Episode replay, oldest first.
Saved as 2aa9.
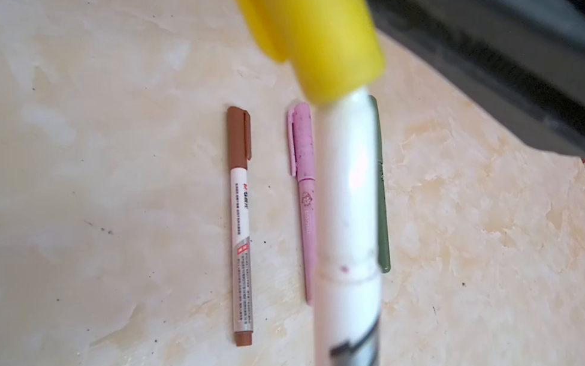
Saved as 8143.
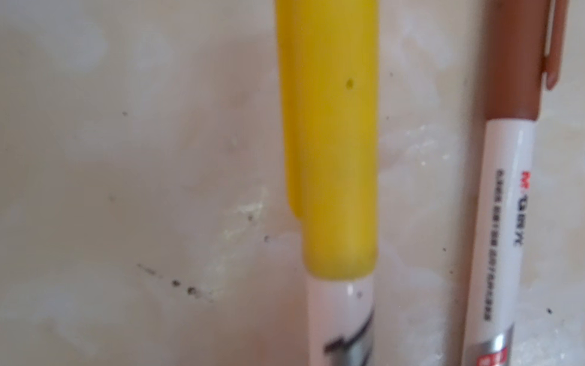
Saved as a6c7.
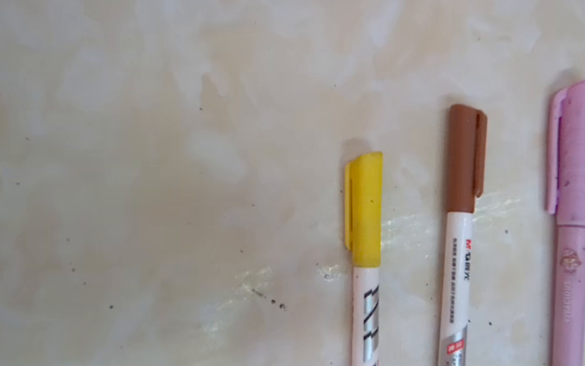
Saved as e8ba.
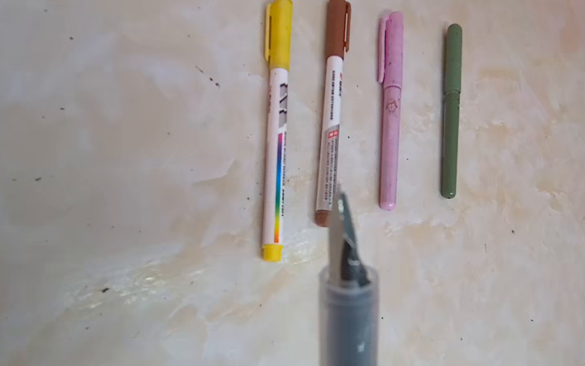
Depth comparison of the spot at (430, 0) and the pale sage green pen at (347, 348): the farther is the spot at (430, 0).
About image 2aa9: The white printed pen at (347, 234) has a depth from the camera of 5.3 cm.
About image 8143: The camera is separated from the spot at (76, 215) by 9.5 cm.
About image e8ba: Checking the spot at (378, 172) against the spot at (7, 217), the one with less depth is the spot at (7, 217).
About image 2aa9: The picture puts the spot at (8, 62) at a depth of 23.3 cm.
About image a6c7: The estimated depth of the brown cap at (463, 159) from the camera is 15.5 cm.
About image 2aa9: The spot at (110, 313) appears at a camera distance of 21.0 cm.
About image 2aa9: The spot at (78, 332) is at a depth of 20.2 cm.
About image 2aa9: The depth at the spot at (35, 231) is 21.0 cm.
